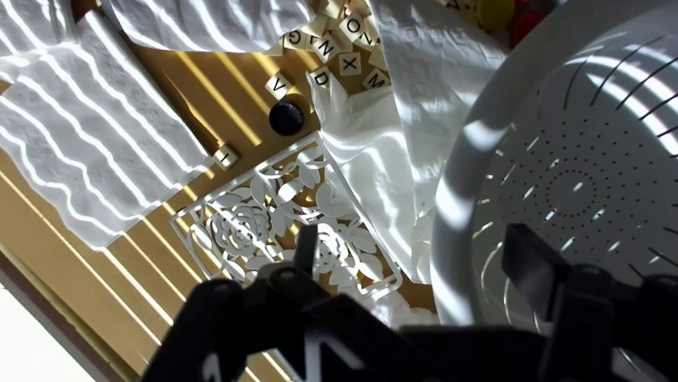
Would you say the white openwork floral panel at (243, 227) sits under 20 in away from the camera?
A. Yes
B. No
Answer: A.
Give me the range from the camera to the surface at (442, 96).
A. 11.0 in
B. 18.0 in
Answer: A.
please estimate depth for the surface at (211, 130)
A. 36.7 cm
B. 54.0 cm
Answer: A.
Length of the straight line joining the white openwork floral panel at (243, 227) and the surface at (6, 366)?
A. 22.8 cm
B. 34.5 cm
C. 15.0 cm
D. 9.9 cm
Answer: B.
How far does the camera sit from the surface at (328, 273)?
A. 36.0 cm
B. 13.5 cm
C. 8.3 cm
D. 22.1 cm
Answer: A.
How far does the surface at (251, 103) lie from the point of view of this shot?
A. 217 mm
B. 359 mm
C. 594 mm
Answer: B.
